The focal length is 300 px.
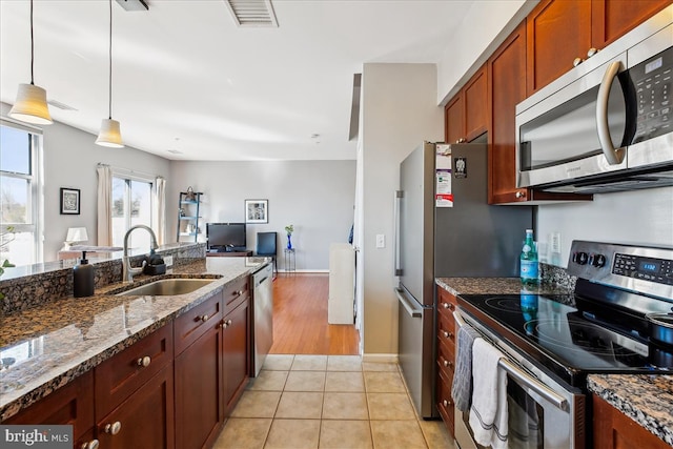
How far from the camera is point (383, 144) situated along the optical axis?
2.65 meters

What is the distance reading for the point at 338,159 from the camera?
23.8 ft

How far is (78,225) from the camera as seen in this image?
487 centimetres

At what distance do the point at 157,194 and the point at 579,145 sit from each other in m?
7.71

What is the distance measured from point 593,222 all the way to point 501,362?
94 centimetres

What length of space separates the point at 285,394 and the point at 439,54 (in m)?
2.95

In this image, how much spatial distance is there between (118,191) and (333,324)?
17.2 ft

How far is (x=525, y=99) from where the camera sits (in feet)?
4.84

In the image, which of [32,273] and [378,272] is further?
[378,272]

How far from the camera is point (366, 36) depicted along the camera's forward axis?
2314mm

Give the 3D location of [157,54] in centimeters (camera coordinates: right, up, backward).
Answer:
(-156, 148, -262)

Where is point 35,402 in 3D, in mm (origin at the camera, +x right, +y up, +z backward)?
(-649, -383, -649)

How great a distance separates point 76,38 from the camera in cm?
240

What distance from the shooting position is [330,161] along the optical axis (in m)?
7.33

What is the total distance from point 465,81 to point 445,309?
1.63m

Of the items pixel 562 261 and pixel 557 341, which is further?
pixel 562 261

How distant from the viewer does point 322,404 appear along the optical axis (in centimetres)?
207

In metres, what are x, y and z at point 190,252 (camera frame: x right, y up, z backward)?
(-1.27, -0.25, -2.62)

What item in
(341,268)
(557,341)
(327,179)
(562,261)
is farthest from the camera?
(327,179)

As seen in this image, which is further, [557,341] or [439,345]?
[439,345]

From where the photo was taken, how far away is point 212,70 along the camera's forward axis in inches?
115

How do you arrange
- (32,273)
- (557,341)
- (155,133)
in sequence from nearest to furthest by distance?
(557,341), (32,273), (155,133)

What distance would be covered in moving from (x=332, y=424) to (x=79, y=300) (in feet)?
5.04
